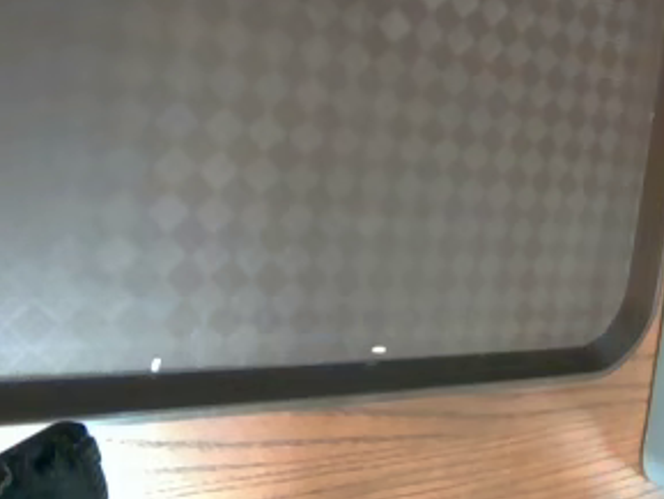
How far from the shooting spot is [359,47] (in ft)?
1.053

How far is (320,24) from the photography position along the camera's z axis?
1.023 feet

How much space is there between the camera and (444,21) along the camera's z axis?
1.098ft

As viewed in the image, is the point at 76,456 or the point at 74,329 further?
the point at 74,329

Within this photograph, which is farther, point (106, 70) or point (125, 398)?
point (125, 398)

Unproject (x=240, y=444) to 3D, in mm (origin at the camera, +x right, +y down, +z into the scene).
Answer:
(-38, 83, 336)

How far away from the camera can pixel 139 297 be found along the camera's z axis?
12.01 inches

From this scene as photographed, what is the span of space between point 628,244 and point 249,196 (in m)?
0.225

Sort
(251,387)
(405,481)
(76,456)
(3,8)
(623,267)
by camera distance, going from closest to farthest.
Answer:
(76,456) → (3,8) → (251,387) → (405,481) → (623,267)

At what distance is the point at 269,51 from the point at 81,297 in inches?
4.69

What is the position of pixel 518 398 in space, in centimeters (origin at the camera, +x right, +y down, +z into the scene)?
(10.1, 8.1, 40.1)

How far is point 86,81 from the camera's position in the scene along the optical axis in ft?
0.921

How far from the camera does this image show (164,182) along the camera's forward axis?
300mm

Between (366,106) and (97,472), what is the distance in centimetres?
24.3

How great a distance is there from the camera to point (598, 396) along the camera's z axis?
42.6 cm

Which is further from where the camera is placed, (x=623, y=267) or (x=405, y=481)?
(x=623, y=267)

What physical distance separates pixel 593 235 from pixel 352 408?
0.530ft

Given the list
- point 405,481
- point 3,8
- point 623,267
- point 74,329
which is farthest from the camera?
point 623,267

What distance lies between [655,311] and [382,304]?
181mm

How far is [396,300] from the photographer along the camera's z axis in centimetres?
35.4

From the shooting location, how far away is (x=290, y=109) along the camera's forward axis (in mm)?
314

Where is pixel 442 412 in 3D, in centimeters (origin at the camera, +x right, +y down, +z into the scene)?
(5.7, 8.2, 38.1)

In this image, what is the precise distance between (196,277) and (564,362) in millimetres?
208
